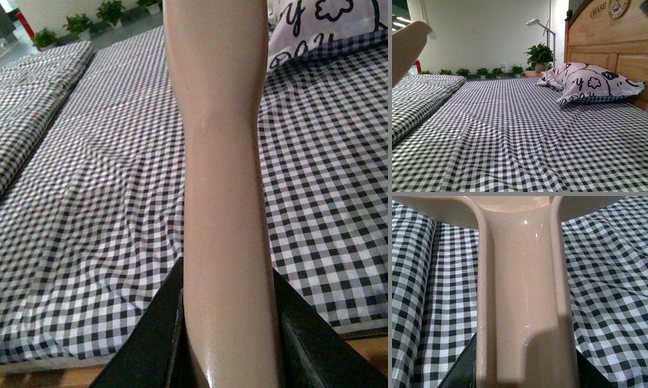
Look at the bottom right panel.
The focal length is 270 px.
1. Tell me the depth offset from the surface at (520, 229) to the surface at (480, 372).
-0.033 metres
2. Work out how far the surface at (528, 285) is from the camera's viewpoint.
0.095 metres
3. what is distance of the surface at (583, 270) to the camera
0.464 metres
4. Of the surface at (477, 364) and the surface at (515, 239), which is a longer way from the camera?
the surface at (515, 239)
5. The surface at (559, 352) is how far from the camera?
0.077 metres
